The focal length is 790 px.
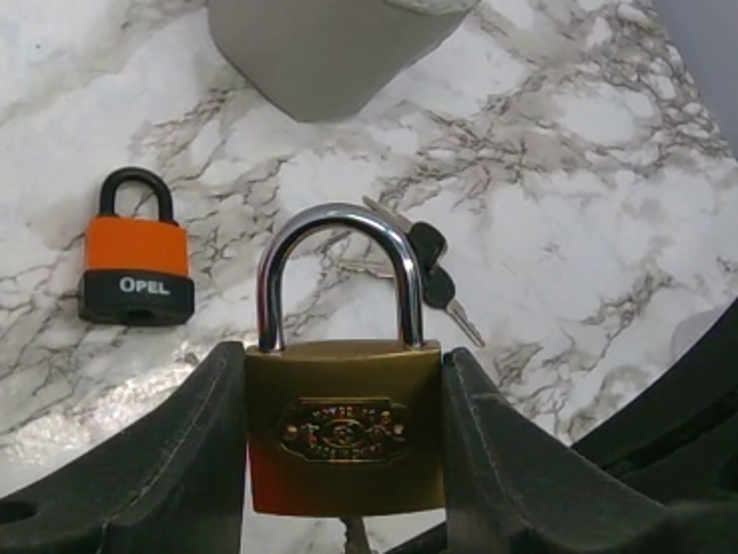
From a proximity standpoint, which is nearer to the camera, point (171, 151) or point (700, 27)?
point (171, 151)

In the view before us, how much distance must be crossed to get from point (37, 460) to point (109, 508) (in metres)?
0.254

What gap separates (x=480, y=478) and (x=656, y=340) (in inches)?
18.08

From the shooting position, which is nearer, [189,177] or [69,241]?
[69,241]

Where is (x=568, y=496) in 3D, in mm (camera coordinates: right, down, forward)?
(20, 22, 80)

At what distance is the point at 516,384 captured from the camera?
438 millimetres

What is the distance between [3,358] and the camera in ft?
1.019

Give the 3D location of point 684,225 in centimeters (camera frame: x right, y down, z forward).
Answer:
(23.1, -3.7, 56.8)

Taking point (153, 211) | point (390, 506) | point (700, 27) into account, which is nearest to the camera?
point (390, 506)

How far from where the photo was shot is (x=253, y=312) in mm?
372

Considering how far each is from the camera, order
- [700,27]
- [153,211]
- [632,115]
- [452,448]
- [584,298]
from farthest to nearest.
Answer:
[700,27] → [632,115] → [584,298] → [153,211] → [452,448]

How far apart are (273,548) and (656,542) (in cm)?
32.3

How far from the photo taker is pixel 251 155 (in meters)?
0.401

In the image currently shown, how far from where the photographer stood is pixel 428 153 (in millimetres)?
463

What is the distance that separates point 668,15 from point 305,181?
45.0 cm

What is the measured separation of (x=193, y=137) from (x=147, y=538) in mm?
331

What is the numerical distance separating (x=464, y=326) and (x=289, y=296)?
104 mm

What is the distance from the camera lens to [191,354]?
0.350 m

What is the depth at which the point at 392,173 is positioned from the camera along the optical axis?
0.444m

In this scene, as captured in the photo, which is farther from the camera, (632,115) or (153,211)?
(632,115)

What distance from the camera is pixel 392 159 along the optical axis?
0.447 m

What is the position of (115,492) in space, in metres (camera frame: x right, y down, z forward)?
(-0.027, 0.023, 0.083)

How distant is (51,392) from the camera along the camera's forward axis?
315 mm
